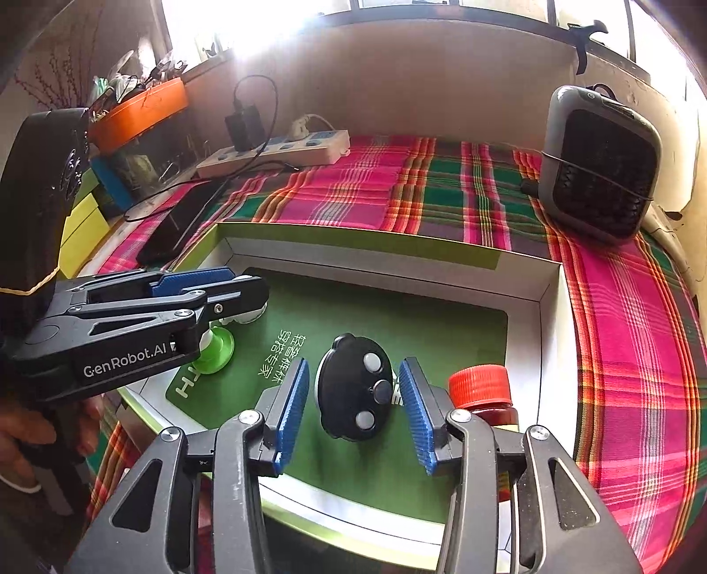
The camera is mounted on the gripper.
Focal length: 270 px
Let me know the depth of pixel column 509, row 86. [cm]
23.8 centimeters

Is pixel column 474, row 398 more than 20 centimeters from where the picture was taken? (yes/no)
no

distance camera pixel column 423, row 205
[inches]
9.0 inches

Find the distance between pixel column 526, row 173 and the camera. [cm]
26.0 centimeters

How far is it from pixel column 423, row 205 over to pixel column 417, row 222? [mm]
26 millimeters

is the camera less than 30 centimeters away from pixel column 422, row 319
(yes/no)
yes

